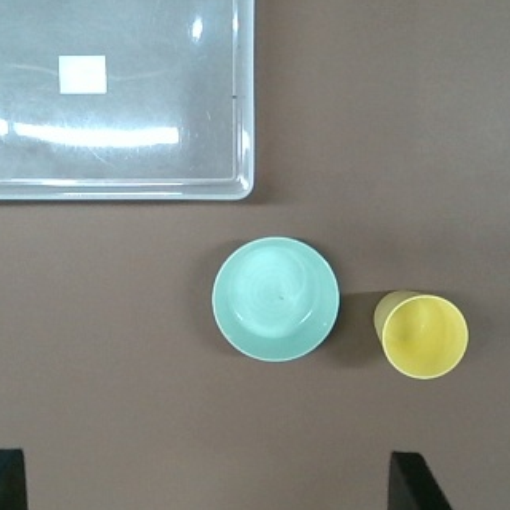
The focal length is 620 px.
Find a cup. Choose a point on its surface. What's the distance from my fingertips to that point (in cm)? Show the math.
Where the fingertips would meet: pixel (206, 489), depth ~ 16.4 cm
Cup: pixel (419, 327), depth ~ 60.1 cm
Forward = object depth - fingertip depth = 60.1 - 16.4 = 43.7 cm
Right of the fingertips ~ 18.0 cm
Down from the fingertips ~ 0.8 cm
Straight-line distance = sqrt(forward**2 + right**2 + down**2) = sqrt(43.7**2 + 18.0**2 + 0.8**2) = 47.3 cm
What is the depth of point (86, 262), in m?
0.619
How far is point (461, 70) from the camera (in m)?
0.600
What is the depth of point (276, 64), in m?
0.597
